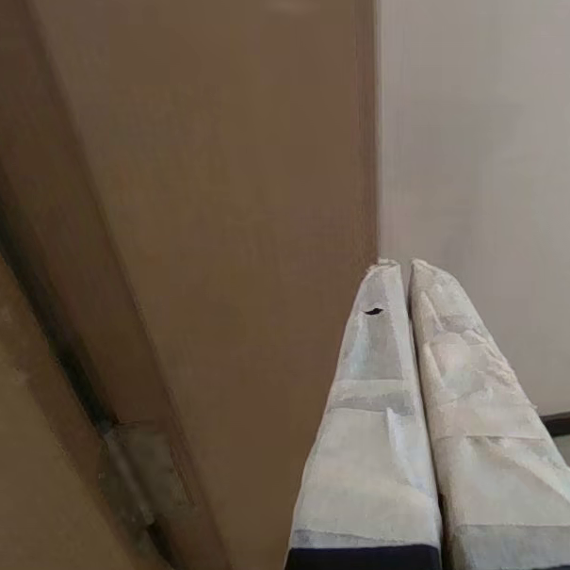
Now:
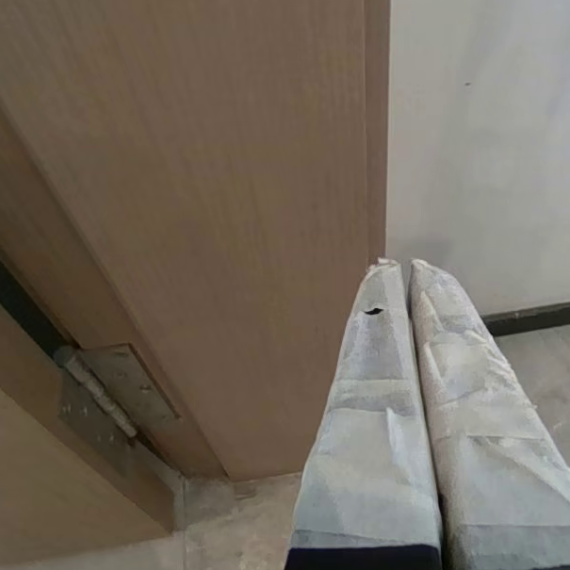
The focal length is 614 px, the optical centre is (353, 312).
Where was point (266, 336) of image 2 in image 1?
[280, 413]
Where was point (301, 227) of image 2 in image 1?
[314, 306]
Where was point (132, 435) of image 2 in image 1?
[150, 523]
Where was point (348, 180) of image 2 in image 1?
[351, 266]
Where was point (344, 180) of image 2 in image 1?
[348, 266]
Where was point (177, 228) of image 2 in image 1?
[216, 304]
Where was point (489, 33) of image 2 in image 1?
[461, 172]
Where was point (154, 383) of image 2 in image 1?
[177, 465]
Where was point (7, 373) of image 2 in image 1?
[63, 428]
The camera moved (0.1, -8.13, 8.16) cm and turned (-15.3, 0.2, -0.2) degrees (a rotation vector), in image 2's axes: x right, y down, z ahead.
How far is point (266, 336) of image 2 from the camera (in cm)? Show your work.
Match in image 1: (280, 413)
Lens distortion: small
Without the rotation = (280, 413) rotated by (15.3, -0.2, 0.2) degrees = (278, 248)
Parallax in y = 248 - 336 = -88 px
Pixels from centre = 248 - 312 = -64 px
Depth = (focal length * move down - pixels from centre * move ahead) / parallax = (614 * (-8.13) - (-64) * 8.16) / (-88) = (-4991.82 - (-522.24)) / (-88) = -4469.58 / (-88) = 50.8 cm
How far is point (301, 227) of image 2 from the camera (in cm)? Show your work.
Match in image 1: (314, 306)
Lens distortion: small
Without the rotation = (314, 306) rotated by (15.3, -0.2, 0.2) degrees = (311, 137)
Parallax in y = 137 - 227 = -90 px
Pixels from centre = 137 - 312 = -175 px
Depth = (focal length * move down - pixels from centre * move ahead) / parallax = (614 * (-8.13) - (-175) * 8.16) / (-90) = (-4991.82 - (-1428)) / (-90) = -3563.82 / (-90) = 39.6 cm
